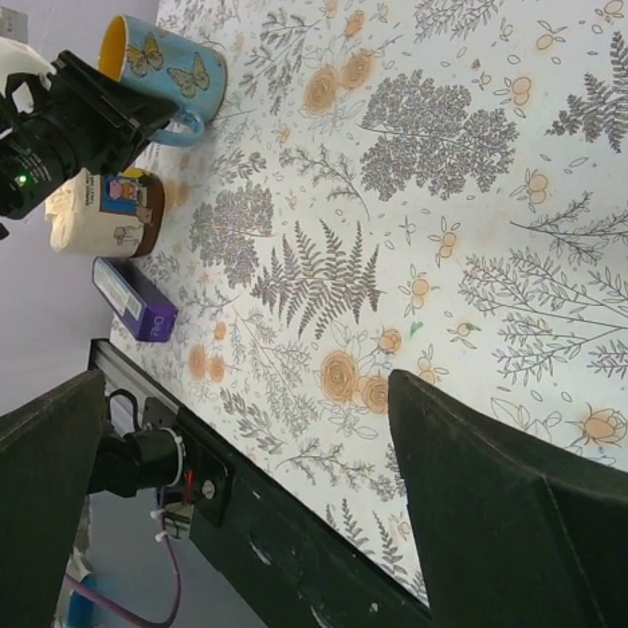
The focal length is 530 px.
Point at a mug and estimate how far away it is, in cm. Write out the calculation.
Location: (146, 58)
Edge pixels: (98, 60), (217, 109)
Size in pixels = √((217 − 98)² + (109 − 60)²) = 129 px
Physical size ≈ 13.5 cm
Depth = focal length × physical size ÷ size in pixels = 530 × 13.5 ÷ 129 = 55.5 cm
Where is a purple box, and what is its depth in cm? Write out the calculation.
Location: (134, 298)
Edge pixels: (117, 314), (149, 281)
Size in pixels = √((149 − 117)² + (314 − 281)²) = 46 px
Physical size ≈ 5.7 cm
Depth = focal length × physical size ÷ size in pixels = 530 × 5.7 ÷ 46 = 65.7 cm
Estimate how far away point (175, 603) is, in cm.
59.0
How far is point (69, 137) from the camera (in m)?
0.44
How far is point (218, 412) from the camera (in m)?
0.54
